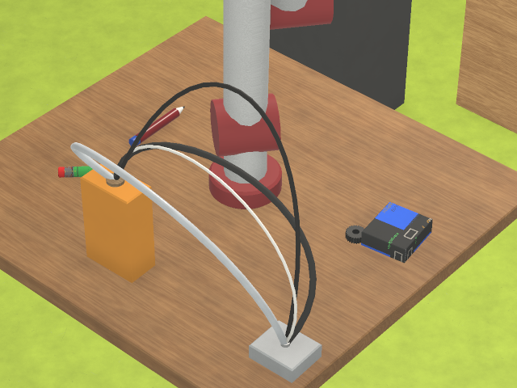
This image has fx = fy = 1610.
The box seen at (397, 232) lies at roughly 2.4 m from the camera.
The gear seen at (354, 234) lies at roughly 2.4 m from the camera.
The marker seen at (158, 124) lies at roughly 2.6 m from the camera.
